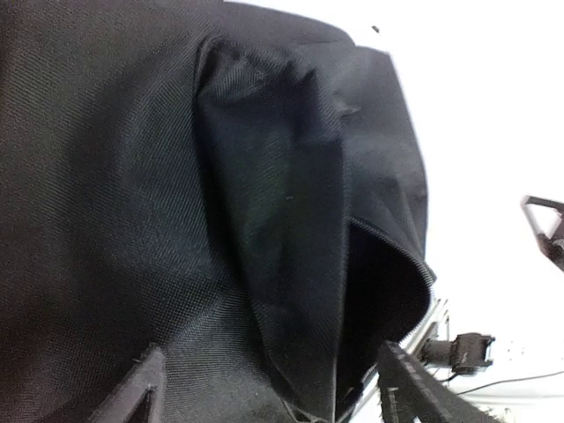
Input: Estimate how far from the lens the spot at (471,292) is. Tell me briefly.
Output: 61.4 centimeters from the camera.
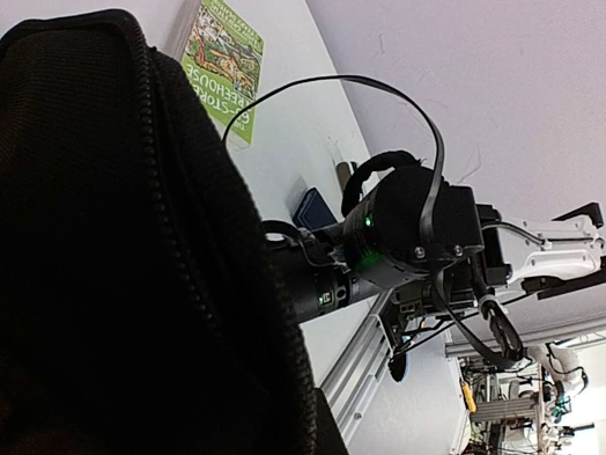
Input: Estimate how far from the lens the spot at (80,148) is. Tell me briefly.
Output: 8.2 centimeters from the camera.
